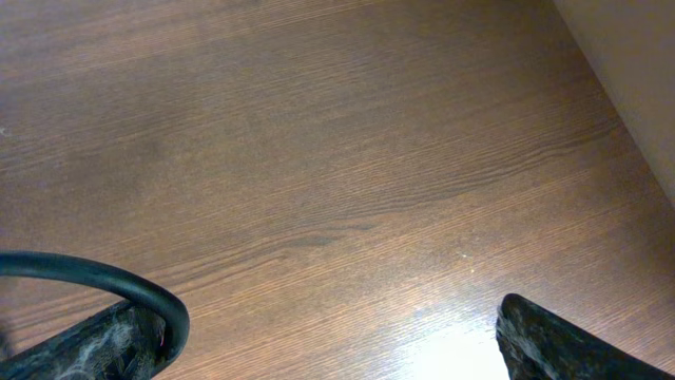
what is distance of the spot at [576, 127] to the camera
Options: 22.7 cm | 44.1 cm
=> 44.1 cm
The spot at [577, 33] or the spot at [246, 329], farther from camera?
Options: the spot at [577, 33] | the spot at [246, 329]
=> the spot at [577, 33]
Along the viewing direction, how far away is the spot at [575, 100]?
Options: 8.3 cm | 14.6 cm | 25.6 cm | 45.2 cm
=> 45.2 cm
